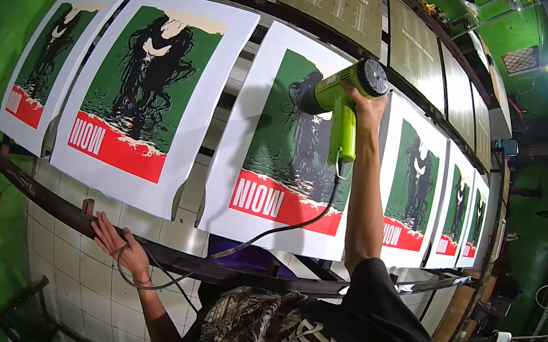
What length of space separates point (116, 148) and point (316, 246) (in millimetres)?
604

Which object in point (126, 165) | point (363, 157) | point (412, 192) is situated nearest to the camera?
point (363, 157)

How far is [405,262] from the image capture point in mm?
698

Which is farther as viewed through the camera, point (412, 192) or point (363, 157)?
point (412, 192)

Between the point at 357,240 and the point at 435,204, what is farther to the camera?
the point at 435,204

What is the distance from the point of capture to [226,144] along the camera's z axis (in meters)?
0.507

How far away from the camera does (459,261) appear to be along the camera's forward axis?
89.7 centimetres

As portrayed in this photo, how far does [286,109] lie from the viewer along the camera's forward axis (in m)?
0.555

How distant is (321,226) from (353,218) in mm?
207

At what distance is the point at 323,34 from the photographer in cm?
69.2

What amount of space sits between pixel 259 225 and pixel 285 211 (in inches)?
2.94

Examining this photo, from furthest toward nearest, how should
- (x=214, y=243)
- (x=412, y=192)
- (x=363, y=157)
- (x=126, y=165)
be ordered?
(x=412, y=192)
(x=214, y=243)
(x=126, y=165)
(x=363, y=157)

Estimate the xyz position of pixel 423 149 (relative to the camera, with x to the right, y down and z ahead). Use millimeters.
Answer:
(620, -89, 726)

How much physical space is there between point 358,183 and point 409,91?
73.6 cm

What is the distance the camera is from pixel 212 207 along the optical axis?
1.635 ft

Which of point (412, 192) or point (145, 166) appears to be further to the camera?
point (412, 192)

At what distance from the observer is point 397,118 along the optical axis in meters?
0.678

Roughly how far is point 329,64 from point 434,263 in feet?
3.470

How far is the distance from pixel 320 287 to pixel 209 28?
0.807m

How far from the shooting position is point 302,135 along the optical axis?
569mm

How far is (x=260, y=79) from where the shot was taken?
20.81 inches

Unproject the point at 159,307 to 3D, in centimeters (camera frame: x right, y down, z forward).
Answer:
(-25.7, 30.6, 35.9)

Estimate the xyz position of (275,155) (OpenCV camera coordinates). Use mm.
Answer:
(4, -40, 546)
